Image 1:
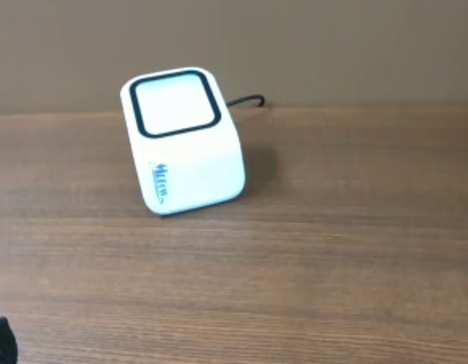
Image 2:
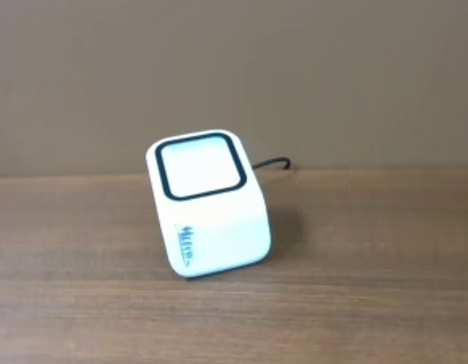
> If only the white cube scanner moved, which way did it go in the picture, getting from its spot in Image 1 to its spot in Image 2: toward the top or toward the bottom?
toward the bottom
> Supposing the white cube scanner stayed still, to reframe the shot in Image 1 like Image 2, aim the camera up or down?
up
